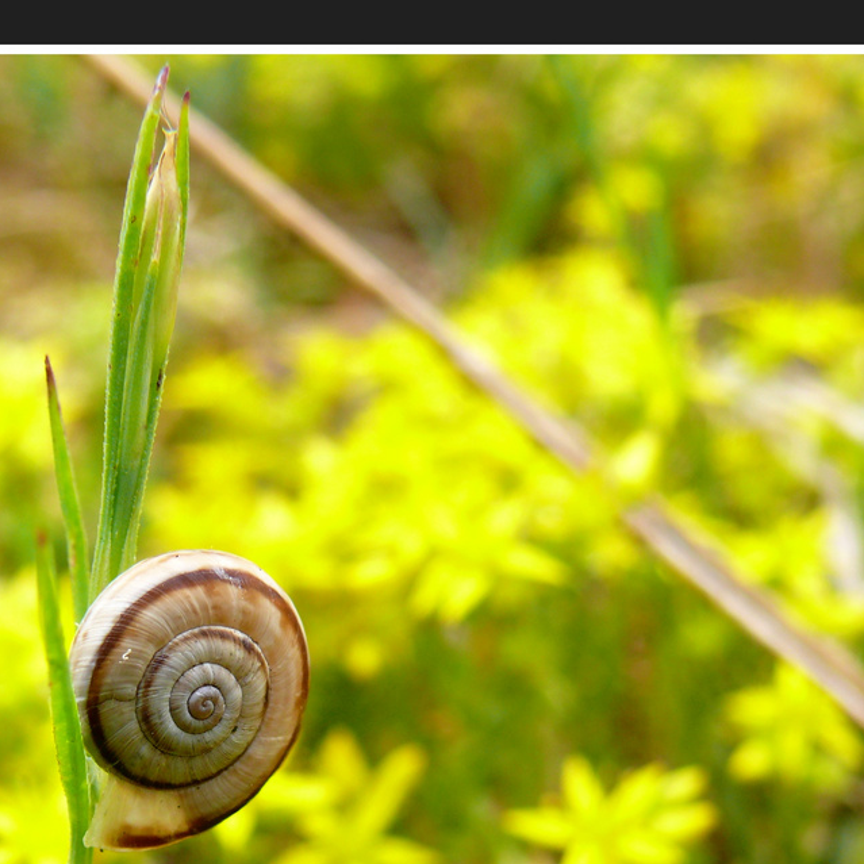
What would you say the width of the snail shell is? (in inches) 0.4
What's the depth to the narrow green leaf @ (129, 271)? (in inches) 3.1
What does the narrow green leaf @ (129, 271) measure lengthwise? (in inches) 0.7
